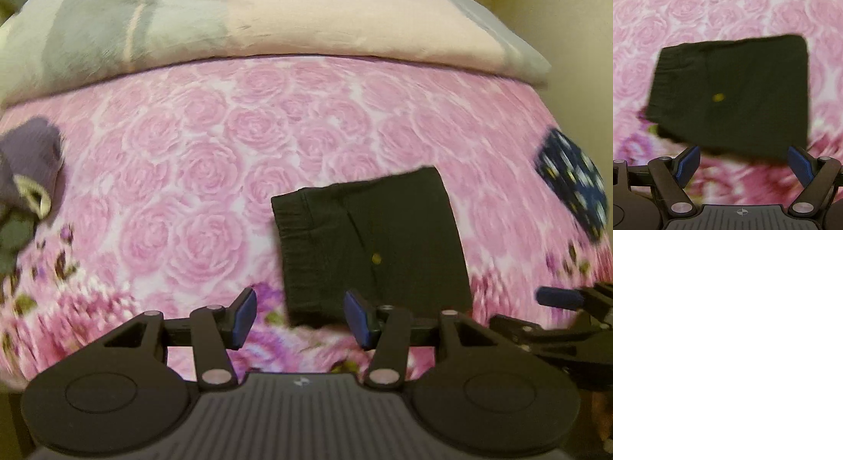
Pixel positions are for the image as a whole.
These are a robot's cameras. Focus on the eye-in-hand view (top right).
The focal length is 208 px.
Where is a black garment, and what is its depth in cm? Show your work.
Location: (737, 98)
Edge pixels: (648, 98), (808, 98)
Size in the image = 808 - 648 = 160 px
True size ≈ 28.3 cm
Depth = focal length × true size / size in the image = 208 × 28.3 / 160 = 36.8 cm
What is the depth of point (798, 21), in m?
0.49
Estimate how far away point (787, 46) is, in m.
0.39
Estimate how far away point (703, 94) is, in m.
0.34
